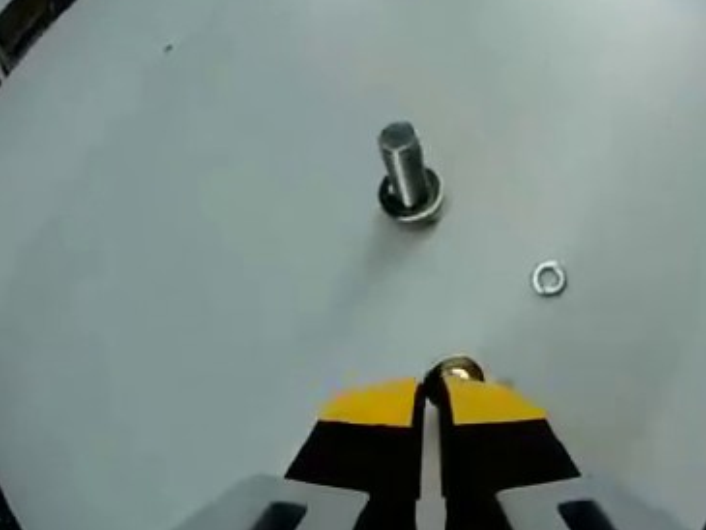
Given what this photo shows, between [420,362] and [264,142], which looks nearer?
[420,362]

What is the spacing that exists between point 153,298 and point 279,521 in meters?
0.241

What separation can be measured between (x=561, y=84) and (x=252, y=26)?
30.2 cm

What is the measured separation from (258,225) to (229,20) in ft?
0.883

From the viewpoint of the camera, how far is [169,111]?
33.6cm

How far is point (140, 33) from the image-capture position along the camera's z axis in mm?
428

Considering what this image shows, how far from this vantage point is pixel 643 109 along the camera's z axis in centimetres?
21.8

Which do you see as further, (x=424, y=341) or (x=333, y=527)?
(x=424, y=341)

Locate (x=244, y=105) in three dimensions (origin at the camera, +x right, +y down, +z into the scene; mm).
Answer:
(-92, -125, 309)

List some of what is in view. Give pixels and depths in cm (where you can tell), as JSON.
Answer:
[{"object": "small metal washer", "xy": [455, 368]}, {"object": "thicker threaded stud", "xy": [401, 169], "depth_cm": 18.7}, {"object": "white table", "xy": [167, 231], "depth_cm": 28.2}]

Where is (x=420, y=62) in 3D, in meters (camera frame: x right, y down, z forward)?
(0.048, -0.152, 0.280)

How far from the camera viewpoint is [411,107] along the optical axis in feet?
0.870

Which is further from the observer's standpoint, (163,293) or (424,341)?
(163,293)

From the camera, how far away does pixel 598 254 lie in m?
0.198

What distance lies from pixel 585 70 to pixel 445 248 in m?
0.177

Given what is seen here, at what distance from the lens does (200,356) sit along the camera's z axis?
24.0 cm

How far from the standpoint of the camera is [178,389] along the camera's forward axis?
23.6 centimetres

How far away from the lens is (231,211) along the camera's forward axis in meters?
0.272
